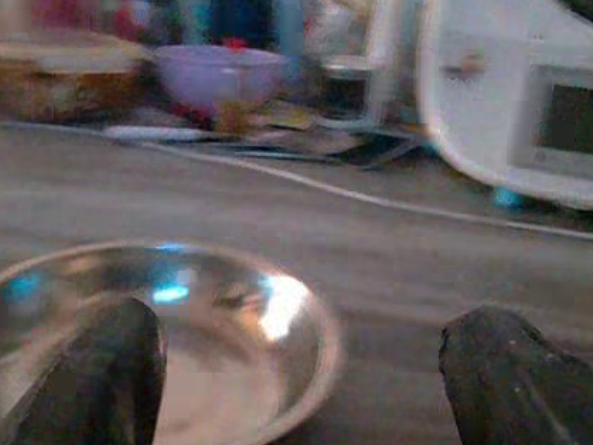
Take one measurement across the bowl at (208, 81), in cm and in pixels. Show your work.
Real span ≈ 11.7 cm
Opposite edges: (160, 81), (280, 81)
Span in pixels = 280 − 160 = 120 px
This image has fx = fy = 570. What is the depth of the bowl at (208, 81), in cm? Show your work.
Depth = focal length × real span / span in pixels = 570 × 11.7 / 120 = 55.6 cm
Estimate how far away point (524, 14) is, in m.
0.40
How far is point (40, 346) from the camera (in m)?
0.21
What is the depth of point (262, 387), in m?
0.20
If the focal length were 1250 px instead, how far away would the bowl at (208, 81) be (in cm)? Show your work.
Depth = focal length × real span / span in pixels = 1250 × 11.7 / 120 = 121.9 cm
